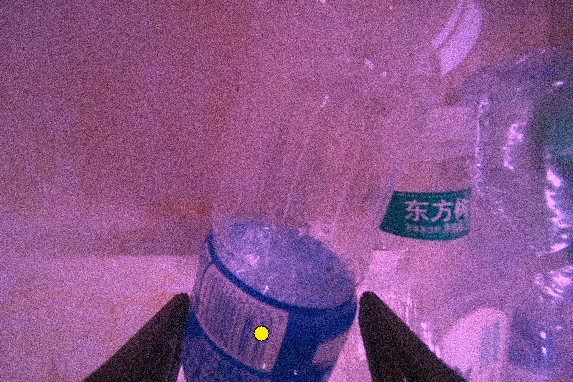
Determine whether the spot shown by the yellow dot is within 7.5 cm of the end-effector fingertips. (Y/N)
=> Y
